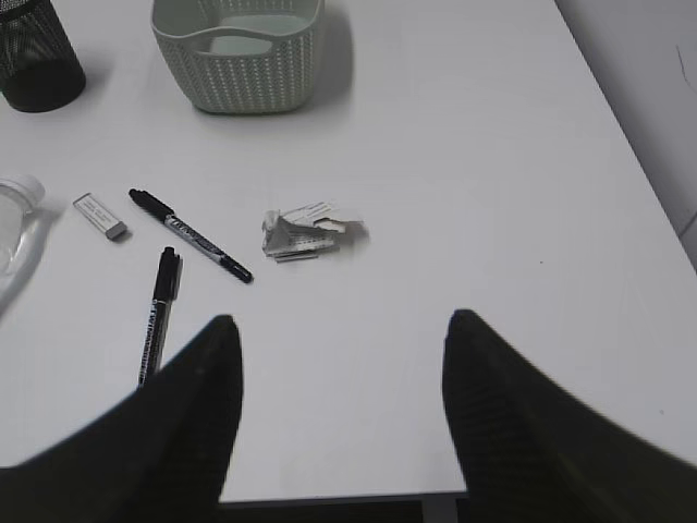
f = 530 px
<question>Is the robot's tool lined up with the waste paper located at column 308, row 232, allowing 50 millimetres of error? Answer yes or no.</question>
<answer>No</answer>
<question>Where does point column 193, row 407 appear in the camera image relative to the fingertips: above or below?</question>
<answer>Below</answer>
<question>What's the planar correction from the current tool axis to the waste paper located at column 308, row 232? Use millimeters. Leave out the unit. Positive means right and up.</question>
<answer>[-24, -92]</answer>
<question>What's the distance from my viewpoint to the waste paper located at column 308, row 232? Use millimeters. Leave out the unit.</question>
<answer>414</answer>
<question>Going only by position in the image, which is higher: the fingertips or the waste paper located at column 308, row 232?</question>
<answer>The waste paper located at column 308, row 232</answer>
